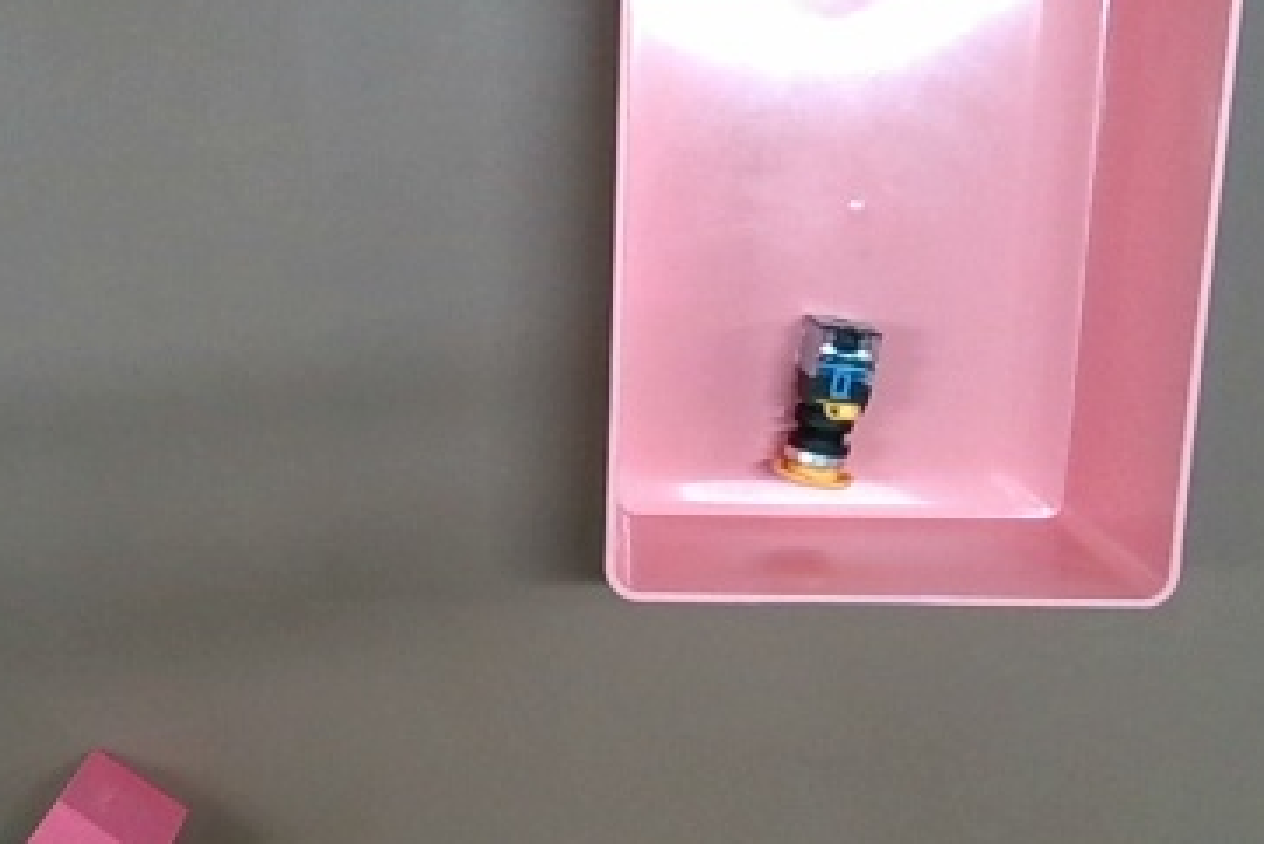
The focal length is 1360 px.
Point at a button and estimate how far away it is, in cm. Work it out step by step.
Location: (838, 407)
Edge pixels: (812, 481), (844, 319)
Size in the image = sqrt((844 - 812)^2 + (481 - 319)^2) = 165 px
Real size ≈ 7.7 cm
Distance = focal length * real size / size in the image = 1360 * 7.7 / 165 = 63.5 cm
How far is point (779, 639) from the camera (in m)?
0.682
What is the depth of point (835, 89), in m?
0.627
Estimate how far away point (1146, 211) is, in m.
0.586
